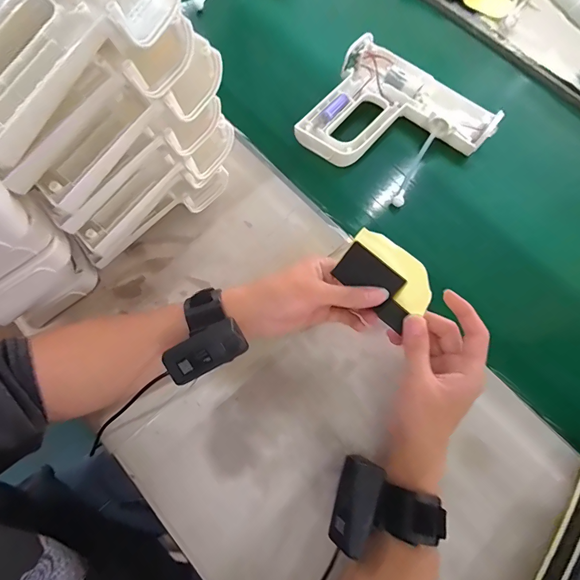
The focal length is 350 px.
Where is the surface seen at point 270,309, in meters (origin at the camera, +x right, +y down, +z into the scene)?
(-0.018, 0.018, 0.317)

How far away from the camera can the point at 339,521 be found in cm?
28.3

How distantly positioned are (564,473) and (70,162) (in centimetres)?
52.9

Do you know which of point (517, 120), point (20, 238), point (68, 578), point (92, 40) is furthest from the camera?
point (517, 120)

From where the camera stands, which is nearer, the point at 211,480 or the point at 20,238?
the point at 20,238

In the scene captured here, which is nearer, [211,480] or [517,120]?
[211,480]

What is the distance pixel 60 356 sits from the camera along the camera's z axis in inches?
12.20

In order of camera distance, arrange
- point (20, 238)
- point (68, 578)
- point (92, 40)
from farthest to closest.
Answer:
point (68, 578), point (20, 238), point (92, 40)

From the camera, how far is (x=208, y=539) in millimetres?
321

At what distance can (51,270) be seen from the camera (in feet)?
1.00

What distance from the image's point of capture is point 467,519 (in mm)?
333

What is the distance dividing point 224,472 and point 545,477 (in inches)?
12.25

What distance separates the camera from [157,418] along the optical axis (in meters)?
0.35

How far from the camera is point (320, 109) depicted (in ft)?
1.51

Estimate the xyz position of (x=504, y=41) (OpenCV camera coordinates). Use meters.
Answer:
(0.324, -0.375, 0.525)

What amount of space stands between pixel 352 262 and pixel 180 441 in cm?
25.0

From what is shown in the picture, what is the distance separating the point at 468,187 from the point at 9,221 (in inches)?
28.98

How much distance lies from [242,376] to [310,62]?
0.86m

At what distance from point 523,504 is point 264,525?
24.6 centimetres

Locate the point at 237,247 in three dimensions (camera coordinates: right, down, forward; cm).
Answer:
(-6.2, -5.0, 40.6)

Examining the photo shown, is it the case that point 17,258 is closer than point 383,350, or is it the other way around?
point 17,258

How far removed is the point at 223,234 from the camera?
41.2 centimetres

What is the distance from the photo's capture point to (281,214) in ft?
1.37
